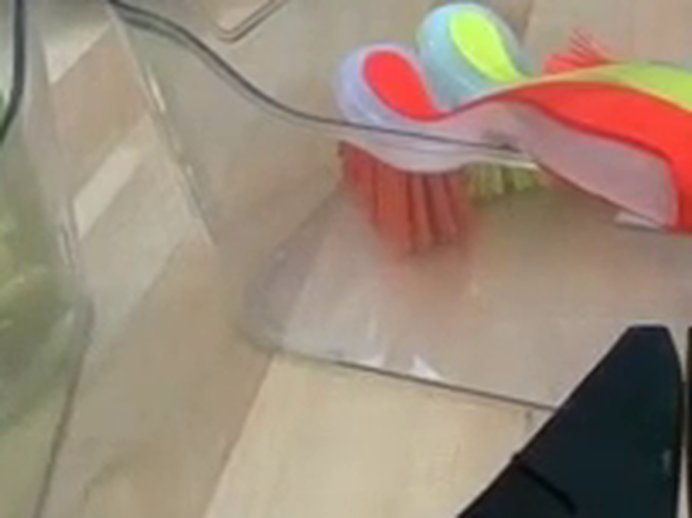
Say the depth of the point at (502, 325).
31.5 cm
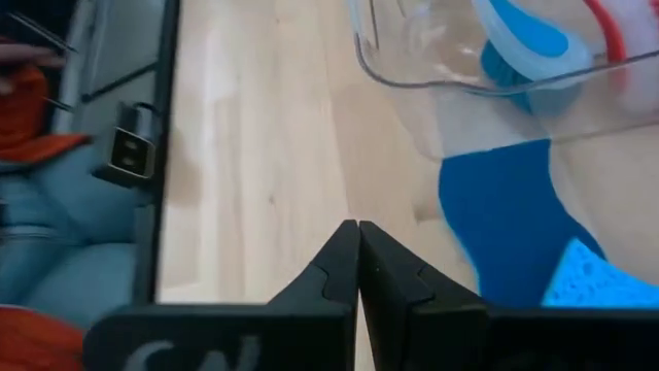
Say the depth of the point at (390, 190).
24.0 cm
